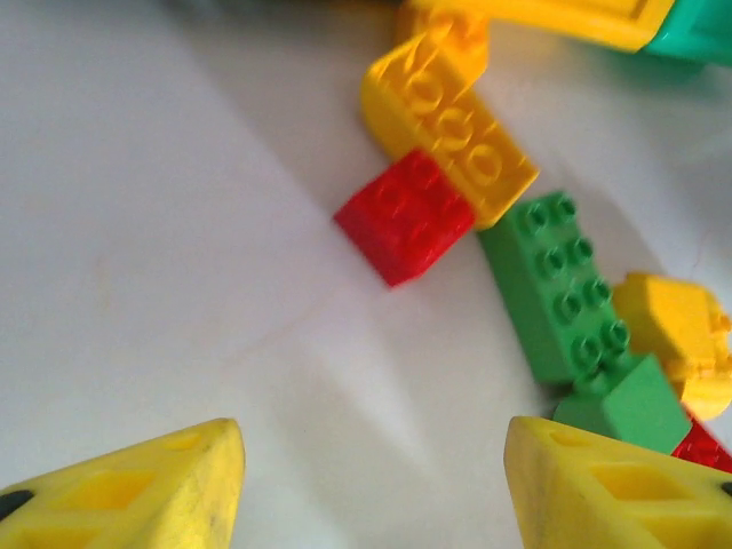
Report the depth value at the spot at pixel <431, 471>.
1. 88mm
2. 142mm
3. 54mm
2. 142mm

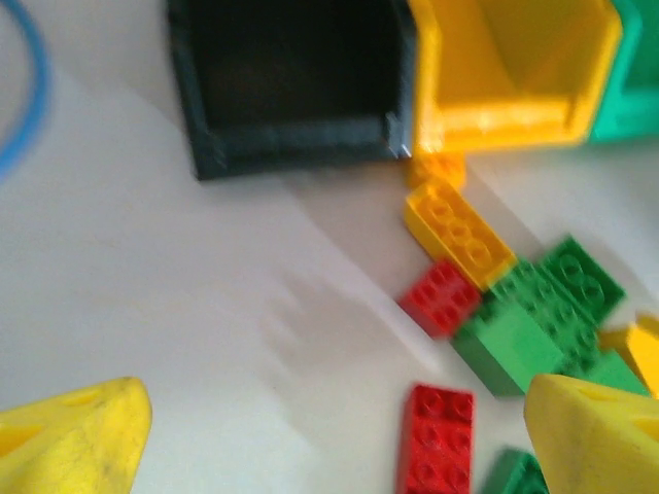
Report the depth value at the spot at pixel <128, 232>.
1. 119mm
2. 225mm
2. 225mm

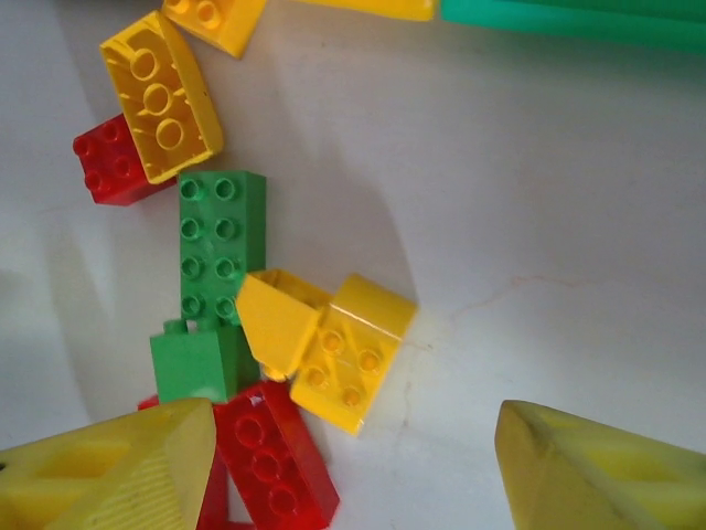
Report the depth value at the spot at pixel <306, 401>.
1. 117mm
2. 176mm
3. 265mm
2. 176mm

